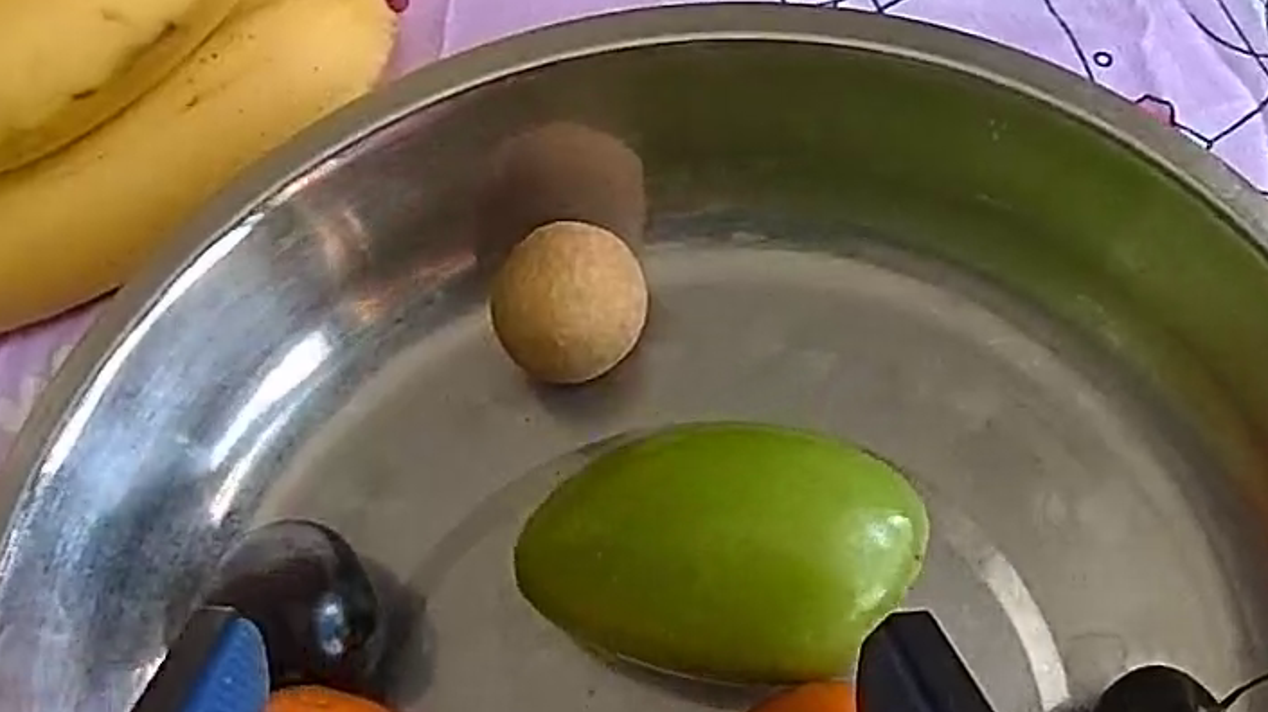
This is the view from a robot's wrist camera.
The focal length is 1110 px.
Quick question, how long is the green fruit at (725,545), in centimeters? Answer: 5.4 cm, roughly.
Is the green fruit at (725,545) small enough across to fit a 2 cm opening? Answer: no
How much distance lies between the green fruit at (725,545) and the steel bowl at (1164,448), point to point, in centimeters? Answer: Best guess: 7.9 cm.
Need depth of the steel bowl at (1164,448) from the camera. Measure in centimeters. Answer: The steel bowl at (1164,448) sits about 15.8 cm away.
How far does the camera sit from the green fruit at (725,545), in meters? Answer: About 0.140 m from the camera.
